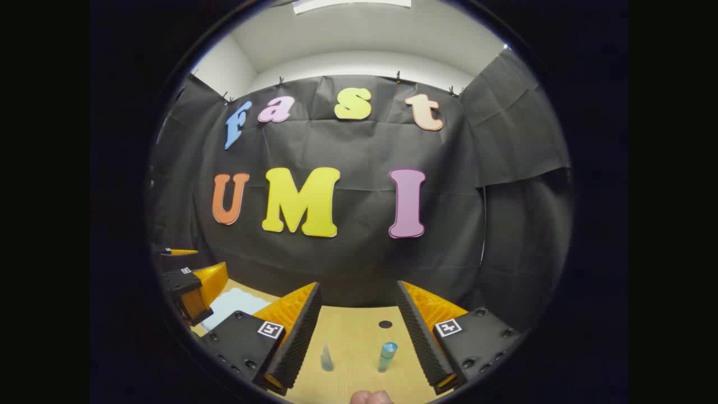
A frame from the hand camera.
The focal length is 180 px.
### Which of the white cloth near [235, 306] and the spot at pixel [275, 135] is at the greater distance from the camera?
the spot at pixel [275, 135]

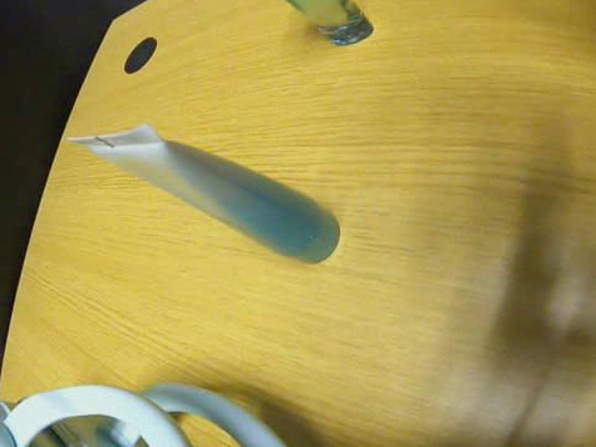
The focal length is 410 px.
### Which of the wooden table near [442, 211] and the spot at pixel [241, 263] is at the greater distance from the camera?
the spot at pixel [241, 263]

